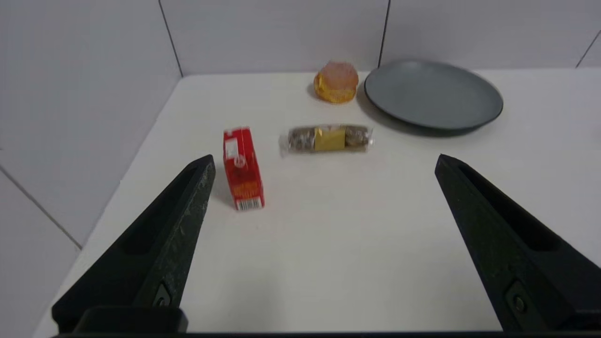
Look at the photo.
- the pastry z distance from camera: 50.0 centimeters
- the pastry - width: 7.5 centimeters
- the plate z-depth: 53.3 centimeters
